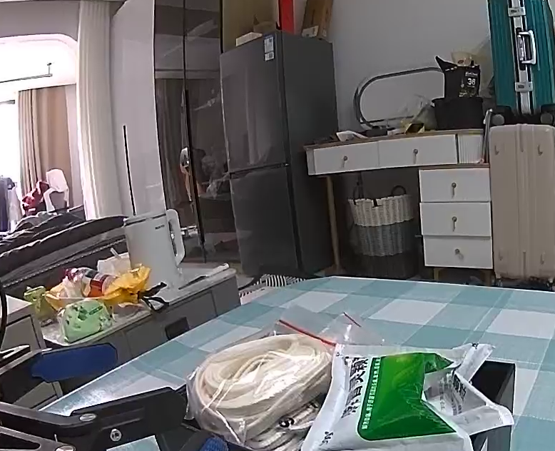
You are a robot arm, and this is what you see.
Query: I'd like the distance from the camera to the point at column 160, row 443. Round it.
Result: Close to 23 centimeters.
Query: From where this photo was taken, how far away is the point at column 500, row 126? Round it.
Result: That's 169 centimeters.
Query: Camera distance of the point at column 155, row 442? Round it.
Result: About 32 centimeters from the camera.
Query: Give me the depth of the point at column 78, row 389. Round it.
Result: It's 44 centimeters away.
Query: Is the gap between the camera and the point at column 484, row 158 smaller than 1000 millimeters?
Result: no
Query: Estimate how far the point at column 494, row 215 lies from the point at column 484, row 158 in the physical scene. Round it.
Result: It comes to 27 centimeters.
